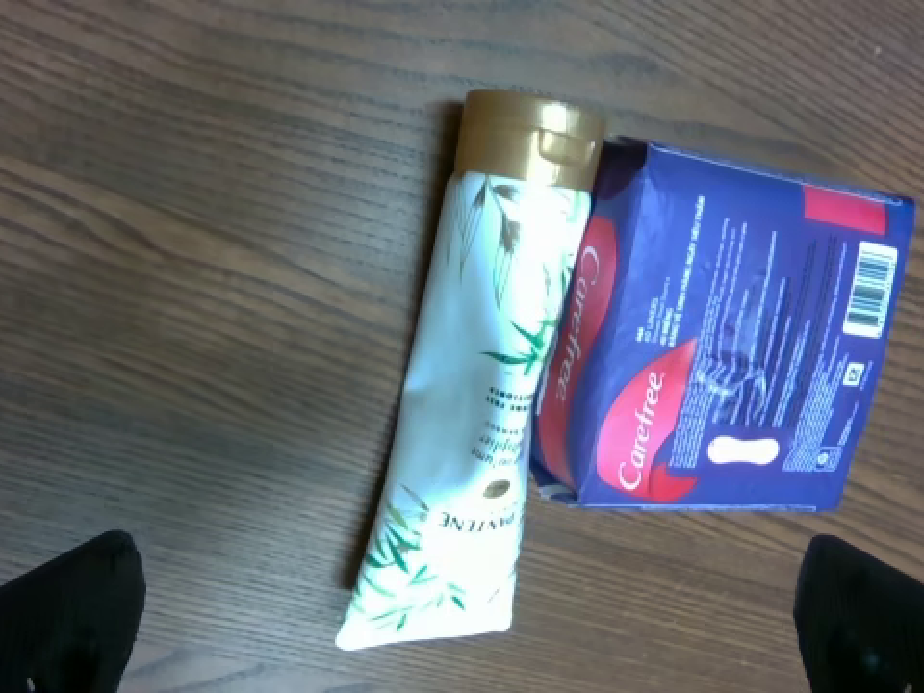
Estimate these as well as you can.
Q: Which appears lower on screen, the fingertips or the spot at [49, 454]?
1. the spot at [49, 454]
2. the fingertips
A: 2. the fingertips
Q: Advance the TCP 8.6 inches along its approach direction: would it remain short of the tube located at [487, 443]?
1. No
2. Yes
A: 1. No
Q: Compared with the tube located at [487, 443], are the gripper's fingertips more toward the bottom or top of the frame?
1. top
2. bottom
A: 2. bottom
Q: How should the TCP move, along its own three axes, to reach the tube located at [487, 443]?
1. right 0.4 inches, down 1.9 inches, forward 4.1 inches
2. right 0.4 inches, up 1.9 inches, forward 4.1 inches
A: 1. right 0.4 inches, down 1.9 inches, forward 4.1 inches
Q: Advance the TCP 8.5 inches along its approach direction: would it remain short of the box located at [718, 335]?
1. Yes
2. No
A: 2. No
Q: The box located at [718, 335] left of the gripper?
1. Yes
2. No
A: 2. No
